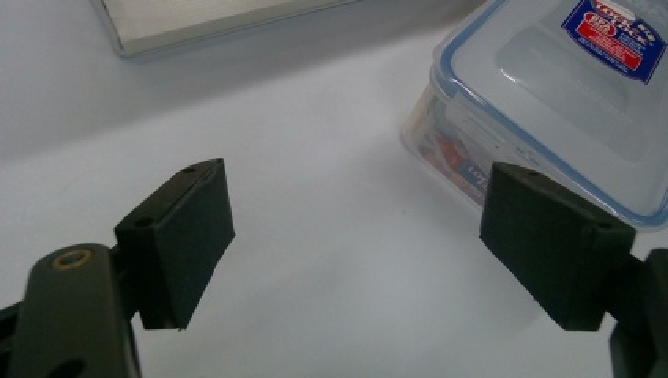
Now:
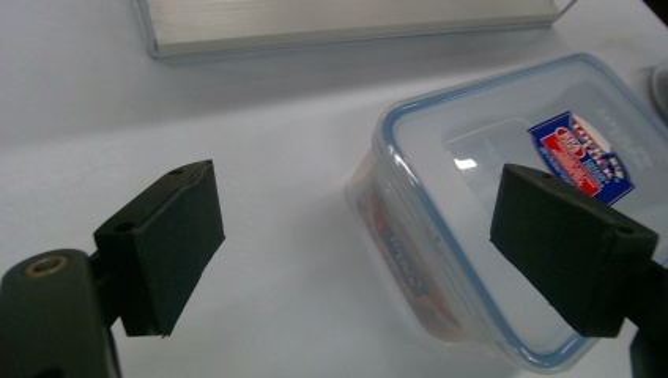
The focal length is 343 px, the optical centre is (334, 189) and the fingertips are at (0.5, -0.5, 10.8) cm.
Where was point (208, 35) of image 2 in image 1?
[173, 25]
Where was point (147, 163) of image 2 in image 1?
[130, 163]
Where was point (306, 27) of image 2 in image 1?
[275, 0]
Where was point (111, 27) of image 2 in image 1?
[75, 32]
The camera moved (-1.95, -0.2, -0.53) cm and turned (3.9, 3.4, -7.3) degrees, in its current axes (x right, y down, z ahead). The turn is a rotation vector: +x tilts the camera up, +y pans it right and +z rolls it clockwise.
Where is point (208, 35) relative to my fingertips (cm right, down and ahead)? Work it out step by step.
Same point in image 1: (173, 25)
Lens distortion: small
With the camera's turn undone = (173, 25) rotated by (-3.9, -3.4, 7.3) degrees = (174, 29)
Disparity in x = 174 − 208 = -34 px
Pixels from centre = 174 − 334 = -160 px
Depth = (focal length × move right − pixels from centre × move ahead) / disparity = (343 × (-1.95) − (-160) × (-0.53)) / (-34) = (-668.85 − 84.8) / (-34) = -753.65 / (-34) = 22.2 cm
Right of the camera = (x − centre x) × depth / focal length = (208 − 334) × 22.2 / 343 = -8.2 cm
Down from the camera = (y − centre y) × depth / focal length = (35 − 189) × 22.2 / 343 = -10.0 cm
Offset = (right, down, depth) − fingertips = (-8.2, -10.0, 22.2) − (0.5, -0.5, 10.8) = (-8.7, -9.5, 11.4) cm
If I closed now, would that point be between the fingertips? no
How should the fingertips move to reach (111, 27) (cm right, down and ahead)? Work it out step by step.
Same point in image 1: (75, 32)
Lens distortion: small
With the camera's turn undone = (75, 32) rotated by (-3.9, -3.4, 7.3) degrees = (72, 20)
Disparity in x = 72 − 111 = -39 px
Pixels from centre = 72 − 334 = -262 px
Depth = (focal length × move right − pixels from centre × move ahead) / disparity = (343 × (-1.95) − (-262) × (-0.53)) / (-39) = (-668.85 − 138.86) / (-39) = -807.71 / (-39) = 20.7 cm
Right of the camera ≈ -13.6 cm
Down from the camera ≈ -9.9 cm
Offset = (right, down, depth) − fingertips = (-13.6, -9.9, 20.7) − (0.5, -0.5, 10.8) = (-14.1, -9.4, 9.9) cm
If I closed now, would that point be between the fingertips? no
